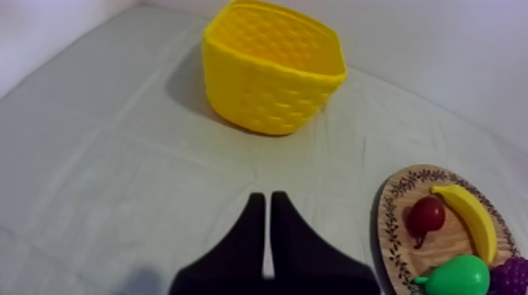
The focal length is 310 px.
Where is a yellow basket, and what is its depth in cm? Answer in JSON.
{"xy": [276, 89], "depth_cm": 35.9}
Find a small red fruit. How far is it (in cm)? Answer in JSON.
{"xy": [426, 218], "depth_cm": 33.9}
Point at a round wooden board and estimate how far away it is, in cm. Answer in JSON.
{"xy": [409, 262], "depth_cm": 32.0}
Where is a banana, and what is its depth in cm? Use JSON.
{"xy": [459, 198], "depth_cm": 40.2}
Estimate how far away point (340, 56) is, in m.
0.420
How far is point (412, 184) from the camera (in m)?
0.424
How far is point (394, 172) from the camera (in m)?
0.449
